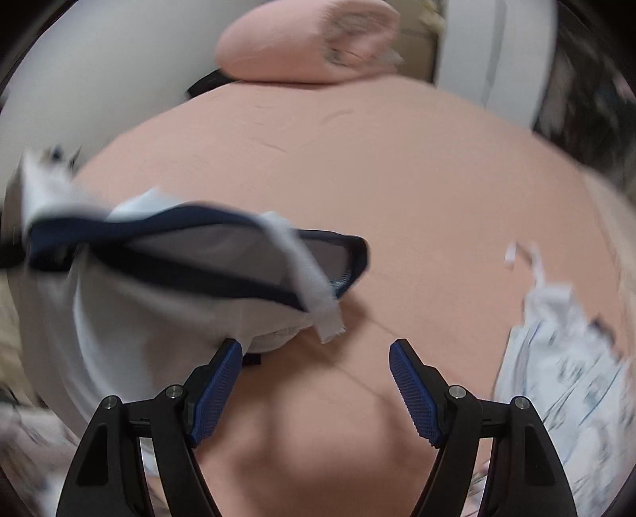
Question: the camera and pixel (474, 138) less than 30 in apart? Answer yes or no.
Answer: yes

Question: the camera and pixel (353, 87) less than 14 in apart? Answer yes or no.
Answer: no

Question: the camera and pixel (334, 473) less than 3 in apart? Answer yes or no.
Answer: no

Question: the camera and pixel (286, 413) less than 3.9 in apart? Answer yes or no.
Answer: no

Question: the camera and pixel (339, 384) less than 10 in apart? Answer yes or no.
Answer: yes

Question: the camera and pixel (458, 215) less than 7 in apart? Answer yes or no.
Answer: no

